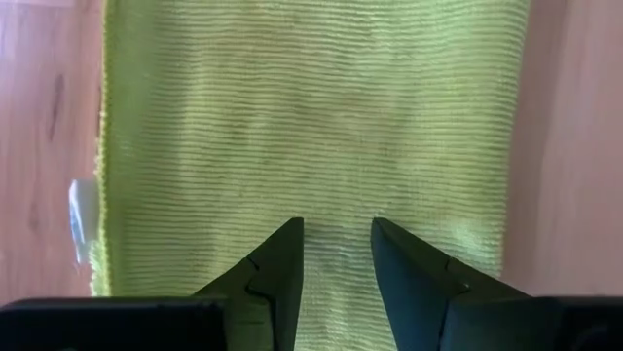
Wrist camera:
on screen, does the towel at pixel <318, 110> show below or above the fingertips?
above
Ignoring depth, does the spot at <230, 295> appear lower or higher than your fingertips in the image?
lower
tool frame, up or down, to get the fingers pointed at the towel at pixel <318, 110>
up
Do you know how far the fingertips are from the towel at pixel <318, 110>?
approximately 0.044 metres
